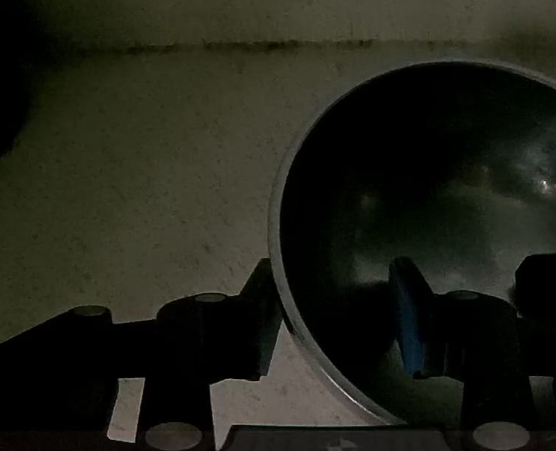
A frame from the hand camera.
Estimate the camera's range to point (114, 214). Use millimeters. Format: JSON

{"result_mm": 204}

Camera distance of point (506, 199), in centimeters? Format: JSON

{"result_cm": 16.4}

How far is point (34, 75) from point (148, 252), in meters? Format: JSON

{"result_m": 0.110}

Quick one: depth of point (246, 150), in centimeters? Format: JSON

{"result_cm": 21.6}

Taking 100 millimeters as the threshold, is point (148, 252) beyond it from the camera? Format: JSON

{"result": true}

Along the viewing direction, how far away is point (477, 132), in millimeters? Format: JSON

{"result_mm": 160}

